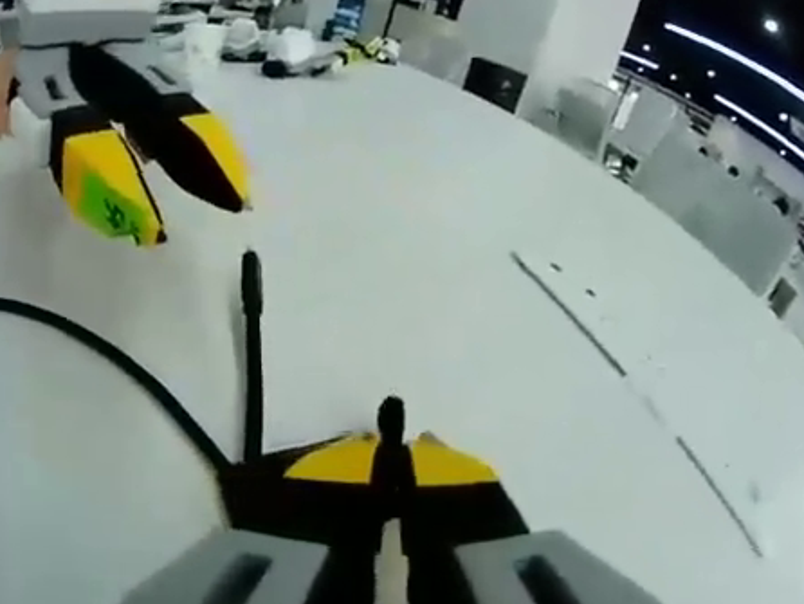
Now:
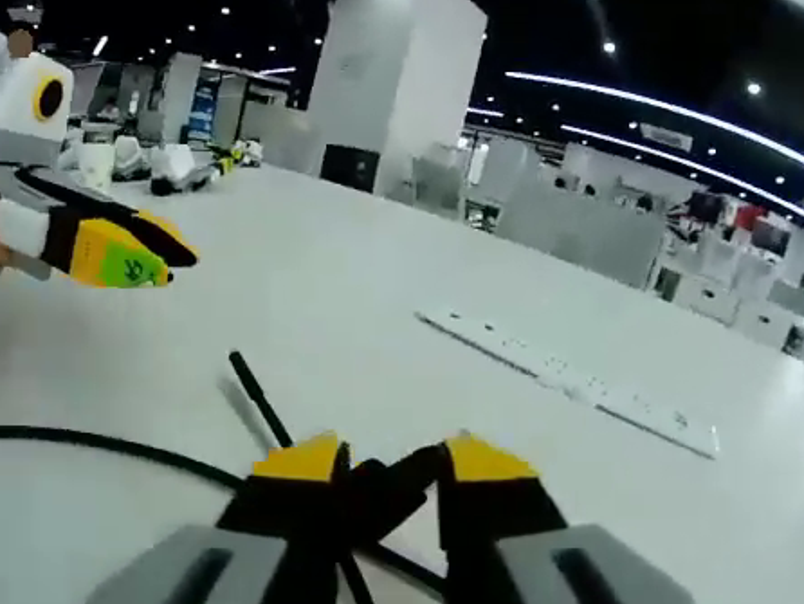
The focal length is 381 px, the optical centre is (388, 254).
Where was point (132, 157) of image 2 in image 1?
[249, 40]
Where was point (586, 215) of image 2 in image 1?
[723, 195]
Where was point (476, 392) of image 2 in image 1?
[546, 378]
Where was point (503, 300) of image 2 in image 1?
[617, 265]
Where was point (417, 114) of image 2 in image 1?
[569, 44]
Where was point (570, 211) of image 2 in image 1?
[708, 186]
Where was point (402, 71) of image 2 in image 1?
out of view
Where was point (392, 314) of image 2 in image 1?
[482, 249]
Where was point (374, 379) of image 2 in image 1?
[427, 328]
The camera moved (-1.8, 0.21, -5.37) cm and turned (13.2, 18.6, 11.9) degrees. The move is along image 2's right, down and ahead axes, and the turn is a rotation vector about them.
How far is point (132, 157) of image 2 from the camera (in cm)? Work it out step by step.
Same point in image 1: (249, 40)
Lens distortion: too large to triangulate
Depth by eye ~ 62.6 cm
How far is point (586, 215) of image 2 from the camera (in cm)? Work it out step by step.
Same point in image 1: (723, 195)
Lens distortion: too large to triangulate
Depth by eye ~ 89.7 cm
